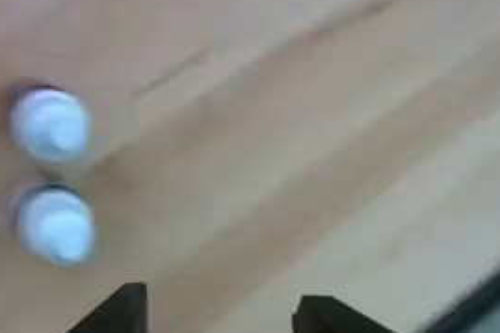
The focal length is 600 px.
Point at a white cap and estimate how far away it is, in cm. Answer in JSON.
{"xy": [51, 118], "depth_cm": 14.4}
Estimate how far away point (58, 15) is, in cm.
17.7
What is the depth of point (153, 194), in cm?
20.5
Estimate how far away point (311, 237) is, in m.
0.235
